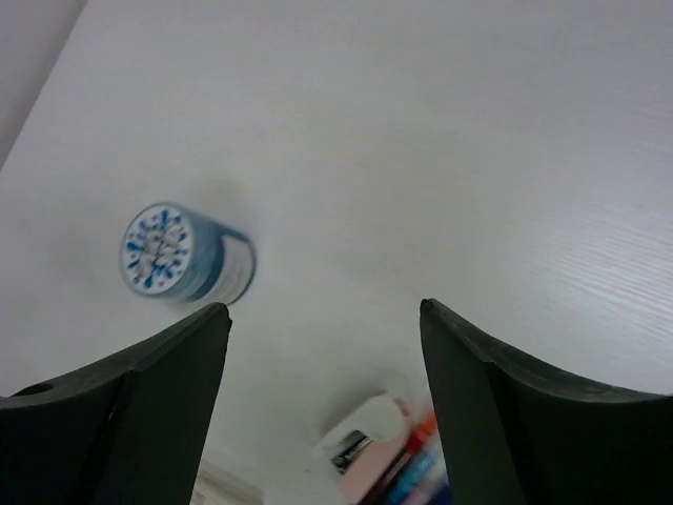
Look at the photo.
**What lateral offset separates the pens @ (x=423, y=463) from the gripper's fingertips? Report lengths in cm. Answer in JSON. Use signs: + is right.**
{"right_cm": 5.5}

